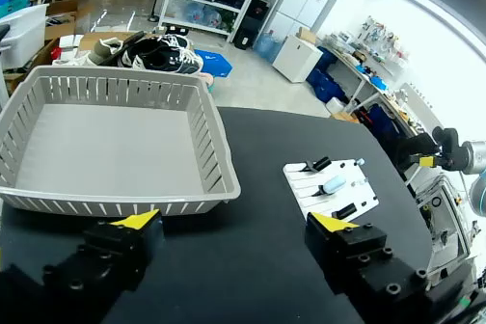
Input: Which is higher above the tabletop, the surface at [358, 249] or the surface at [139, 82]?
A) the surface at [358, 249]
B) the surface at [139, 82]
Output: A
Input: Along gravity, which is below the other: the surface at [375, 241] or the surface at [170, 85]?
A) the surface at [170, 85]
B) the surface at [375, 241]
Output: A
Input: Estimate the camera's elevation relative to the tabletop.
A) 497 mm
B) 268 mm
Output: B
